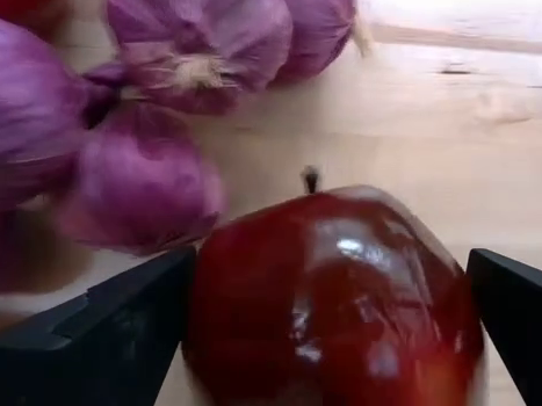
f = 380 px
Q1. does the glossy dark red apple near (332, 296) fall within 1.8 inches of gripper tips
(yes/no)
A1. yes

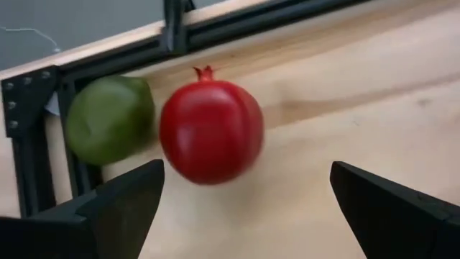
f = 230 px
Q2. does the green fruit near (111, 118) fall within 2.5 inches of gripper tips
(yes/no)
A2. no

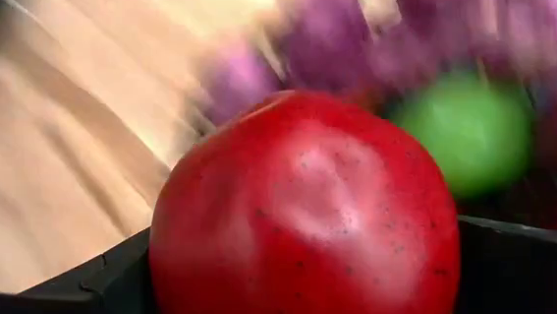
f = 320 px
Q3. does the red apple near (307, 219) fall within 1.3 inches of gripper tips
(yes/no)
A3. no

